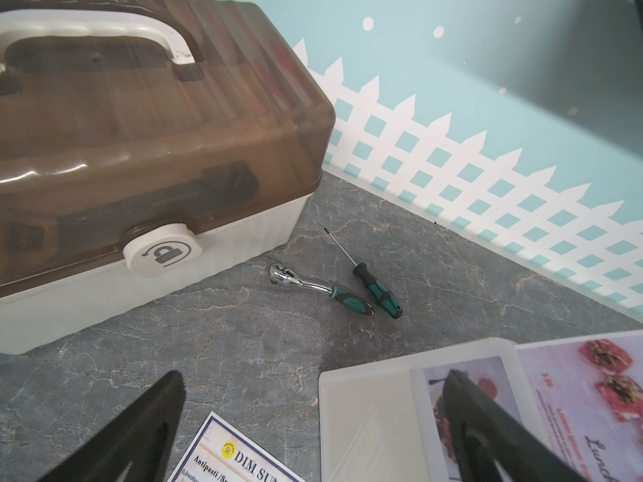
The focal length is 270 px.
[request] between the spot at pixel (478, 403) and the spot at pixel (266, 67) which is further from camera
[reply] the spot at pixel (266, 67)
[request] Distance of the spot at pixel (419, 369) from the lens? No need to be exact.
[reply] 22 centimeters
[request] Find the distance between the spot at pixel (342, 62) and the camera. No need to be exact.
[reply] 39 centimeters
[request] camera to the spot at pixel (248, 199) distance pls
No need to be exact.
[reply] 23 centimeters
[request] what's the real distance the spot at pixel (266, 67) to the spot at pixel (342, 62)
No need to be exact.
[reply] 22 centimeters
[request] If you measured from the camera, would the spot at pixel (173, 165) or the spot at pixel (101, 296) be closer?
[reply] the spot at pixel (173, 165)
